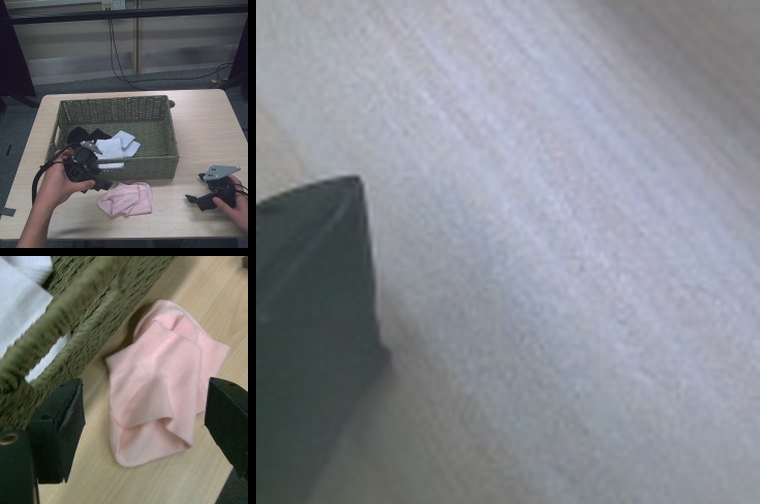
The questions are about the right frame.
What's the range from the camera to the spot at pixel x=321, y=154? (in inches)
~4.6 inches
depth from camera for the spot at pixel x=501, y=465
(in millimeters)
~98 millimeters
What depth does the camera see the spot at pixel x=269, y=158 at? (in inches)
~4.7 inches
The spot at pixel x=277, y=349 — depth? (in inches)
~2.8 inches
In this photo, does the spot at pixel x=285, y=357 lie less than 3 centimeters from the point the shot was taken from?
no
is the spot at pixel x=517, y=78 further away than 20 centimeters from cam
no
